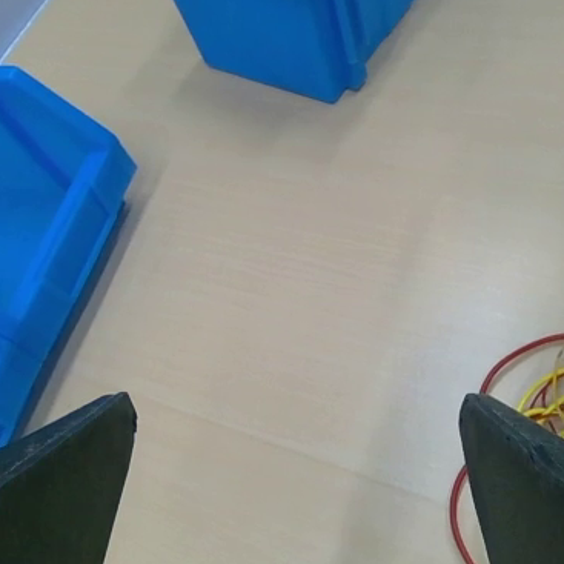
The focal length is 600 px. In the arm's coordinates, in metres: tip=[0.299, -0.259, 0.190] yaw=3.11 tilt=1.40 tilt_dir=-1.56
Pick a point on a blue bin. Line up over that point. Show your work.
Blue bin: pixel (300, 26)
Where the gripper would land: (399, 536)
Offset right in the picture ≈ -0.032 m
Offset up in the picture ≈ 0.302 m
Picture right, in the arm's axes = (cos(yaw), sin(yaw)) = (cos(3.11), sin(3.11)) = (-1.000, 0.032)
Picture up, in the arm's axes = (-sin(yaw), cos(yaw)) = (-0.032, -1.000)
Move = offset right × picture right + offset up × picture up = -0.032 × (-1.000, 0.032) + 0.302 × (-0.032, -1.000) = (0.022, -0.303) m
Target = tip + move = (0.299, -0.259) + (0.022, -0.303) = (0.321, -0.562) m
Length of the move = √(0.022² + (-0.303)²) = 0.304 m
Already lined up (within 0.02 m)? 0.304 ≥ 0.02, so no
